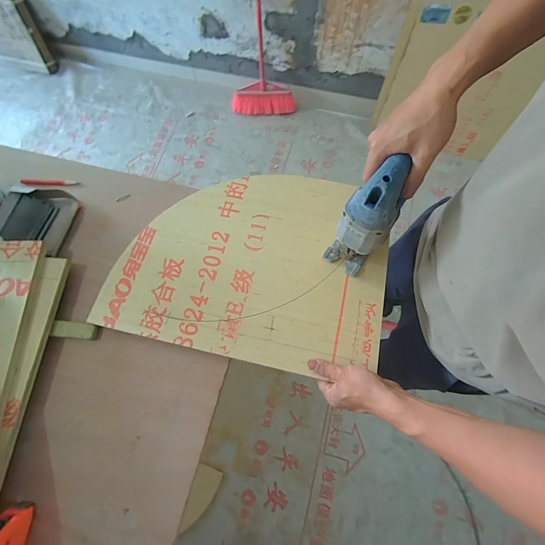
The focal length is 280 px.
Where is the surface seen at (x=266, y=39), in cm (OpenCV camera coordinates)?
(-2.9, -113.8, 135.9)

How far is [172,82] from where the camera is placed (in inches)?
64.30

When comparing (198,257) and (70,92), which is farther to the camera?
(70,92)

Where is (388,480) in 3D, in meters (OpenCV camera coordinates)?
(0.434, 0.778, 1.043)

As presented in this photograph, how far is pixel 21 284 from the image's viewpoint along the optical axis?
19.07 inches

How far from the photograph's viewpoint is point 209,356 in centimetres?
48.8

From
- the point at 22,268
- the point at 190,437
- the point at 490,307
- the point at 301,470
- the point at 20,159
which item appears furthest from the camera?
the point at 301,470

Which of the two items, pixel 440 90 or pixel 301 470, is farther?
pixel 301 470

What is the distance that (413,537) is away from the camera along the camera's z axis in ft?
3.201

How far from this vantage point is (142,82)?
1644 mm

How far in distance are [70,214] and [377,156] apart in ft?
1.944

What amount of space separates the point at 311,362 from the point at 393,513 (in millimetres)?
983

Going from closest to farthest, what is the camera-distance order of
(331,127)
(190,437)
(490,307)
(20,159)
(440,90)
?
1. (490,307)
2. (440,90)
3. (190,437)
4. (20,159)
5. (331,127)

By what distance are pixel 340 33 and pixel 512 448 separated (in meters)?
1.608

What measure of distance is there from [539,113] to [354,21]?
1.384m

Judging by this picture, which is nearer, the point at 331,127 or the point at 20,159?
the point at 20,159

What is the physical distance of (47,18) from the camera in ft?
4.853

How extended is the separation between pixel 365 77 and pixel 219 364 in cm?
157.9

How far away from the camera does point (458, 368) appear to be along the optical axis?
0.417m

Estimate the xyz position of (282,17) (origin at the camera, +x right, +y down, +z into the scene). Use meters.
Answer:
(0.044, -1.155, 1.260)

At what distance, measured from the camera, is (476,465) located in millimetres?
284

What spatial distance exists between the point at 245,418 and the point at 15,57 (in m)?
2.316

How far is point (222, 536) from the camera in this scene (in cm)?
103.8
